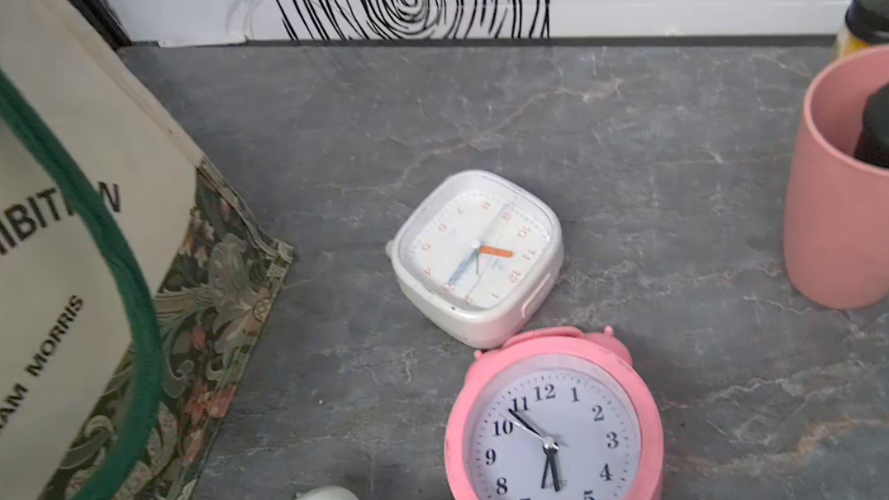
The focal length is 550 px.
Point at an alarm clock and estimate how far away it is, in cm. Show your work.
Location: (553, 426)
Edges: (446, 465), (663, 442)
Size in pixels = √((663 - 446)² + (465 - 442)²) = 218 px
Actual size ≈ 10.2 cm
Distance = focal length × actual size / size in pixels = 550 × 10.2 / 218 = 25.7 cm
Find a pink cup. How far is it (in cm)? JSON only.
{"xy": [867, 220], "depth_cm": 23.7}
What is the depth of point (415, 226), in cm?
34.7
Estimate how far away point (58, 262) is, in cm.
24.5
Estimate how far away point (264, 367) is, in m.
0.375
